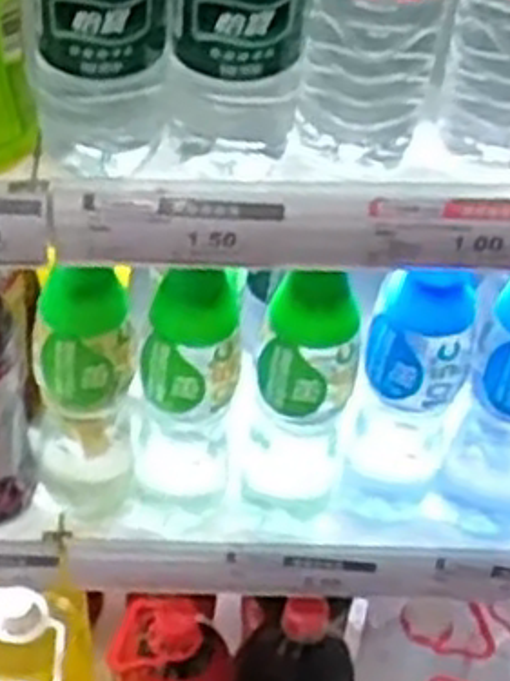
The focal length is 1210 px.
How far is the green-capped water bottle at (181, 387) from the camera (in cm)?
75.9
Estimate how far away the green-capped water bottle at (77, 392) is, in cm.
76.9
